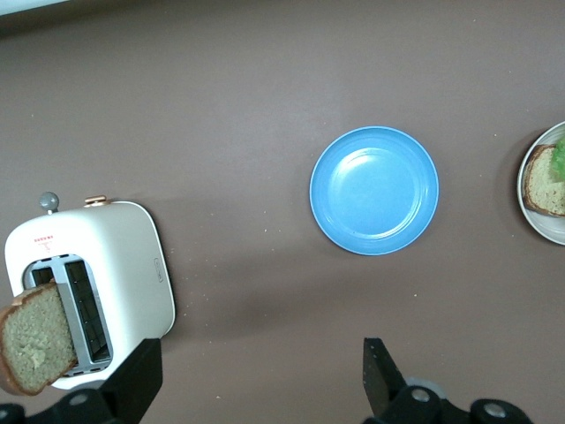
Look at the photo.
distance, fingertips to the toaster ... 321 mm
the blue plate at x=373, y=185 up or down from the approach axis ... up
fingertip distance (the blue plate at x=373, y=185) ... 418 mm
